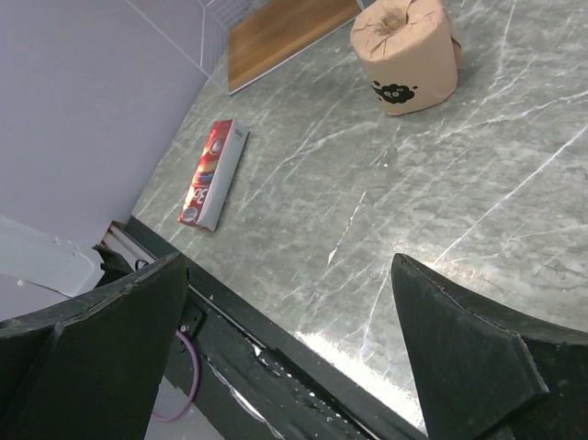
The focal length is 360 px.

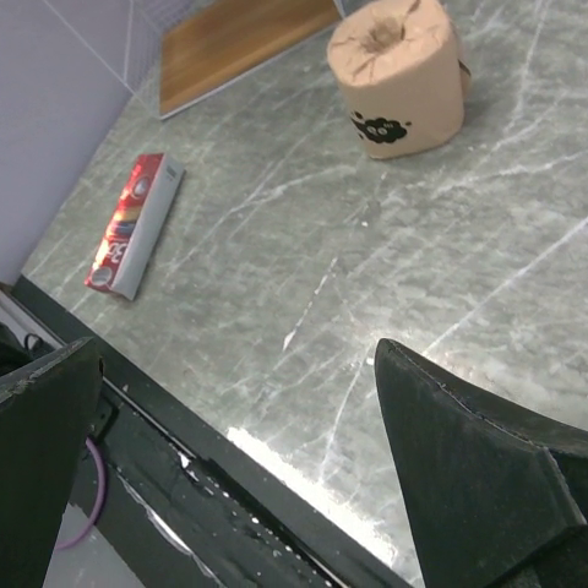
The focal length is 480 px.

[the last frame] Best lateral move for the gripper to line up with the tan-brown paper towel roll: right.
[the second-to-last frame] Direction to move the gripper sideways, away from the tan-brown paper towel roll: left.
